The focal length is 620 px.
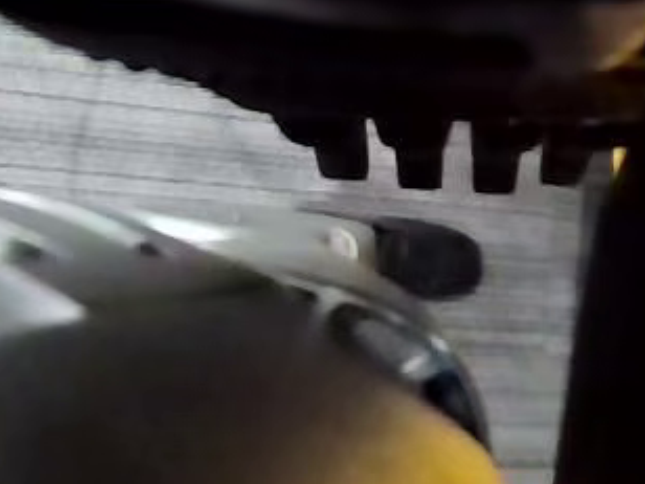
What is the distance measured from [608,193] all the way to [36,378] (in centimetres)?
5.7

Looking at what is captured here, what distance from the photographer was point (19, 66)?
59.2cm

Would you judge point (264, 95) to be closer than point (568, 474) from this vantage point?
No

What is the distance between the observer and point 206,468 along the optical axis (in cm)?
6.8

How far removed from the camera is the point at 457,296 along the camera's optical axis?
24.02 inches

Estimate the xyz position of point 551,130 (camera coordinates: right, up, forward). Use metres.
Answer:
(0.037, 0.018, 0.096)

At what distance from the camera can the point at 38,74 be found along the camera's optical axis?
0.592m

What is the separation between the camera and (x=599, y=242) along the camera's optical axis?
5.8 centimetres

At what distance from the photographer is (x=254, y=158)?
60.1cm

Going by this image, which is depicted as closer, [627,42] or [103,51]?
[627,42]

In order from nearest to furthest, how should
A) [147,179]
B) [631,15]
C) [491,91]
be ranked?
1. [631,15]
2. [491,91]
3. [147,179]

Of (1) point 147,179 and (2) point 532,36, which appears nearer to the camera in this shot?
(2) point 532,36

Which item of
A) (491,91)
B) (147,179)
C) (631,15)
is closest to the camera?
(631,15)

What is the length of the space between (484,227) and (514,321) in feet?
0.327

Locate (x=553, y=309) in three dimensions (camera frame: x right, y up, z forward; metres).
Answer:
(0.232, -0.071, 0.609)

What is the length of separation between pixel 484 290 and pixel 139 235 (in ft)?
1.741

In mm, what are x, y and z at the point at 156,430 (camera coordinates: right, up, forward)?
(-16, -19, 69)

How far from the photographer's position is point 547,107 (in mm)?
74

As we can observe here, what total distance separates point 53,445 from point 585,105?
0.209 feet

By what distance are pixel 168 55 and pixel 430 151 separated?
0.194 feet

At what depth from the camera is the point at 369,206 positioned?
0.608 meters

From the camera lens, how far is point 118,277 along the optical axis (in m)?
0.092

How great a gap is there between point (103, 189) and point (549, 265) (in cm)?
41.5
